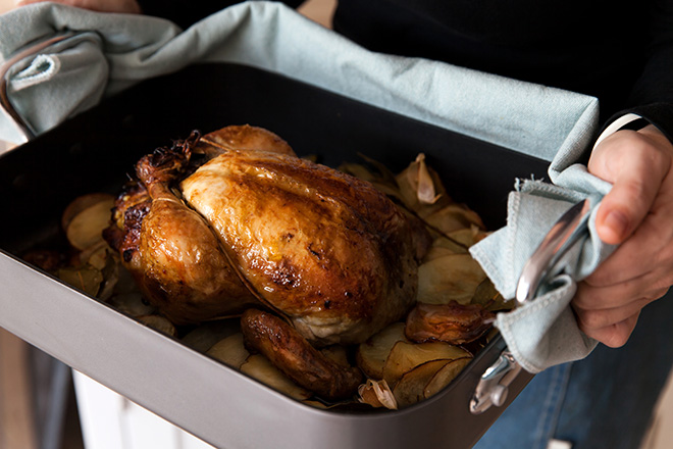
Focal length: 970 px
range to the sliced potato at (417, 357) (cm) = 67.2
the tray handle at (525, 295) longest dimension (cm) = 13.9
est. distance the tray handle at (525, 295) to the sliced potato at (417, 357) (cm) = 14.3
